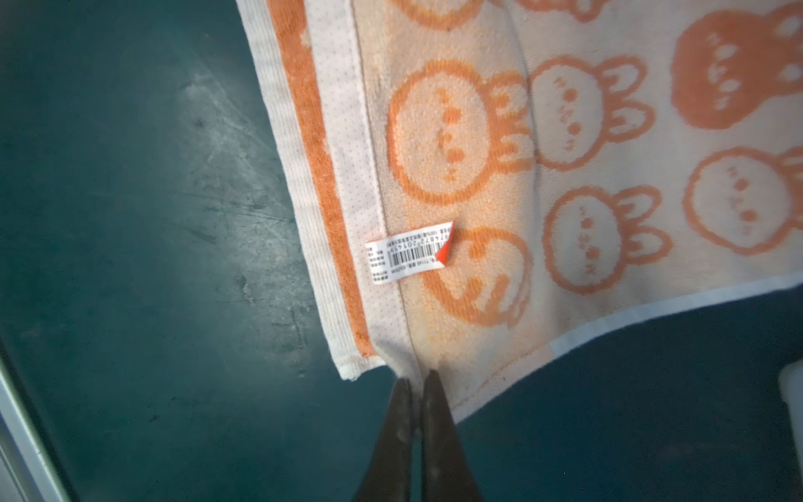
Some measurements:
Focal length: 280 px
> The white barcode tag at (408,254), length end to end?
0.03 m
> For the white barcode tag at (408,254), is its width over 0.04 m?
no
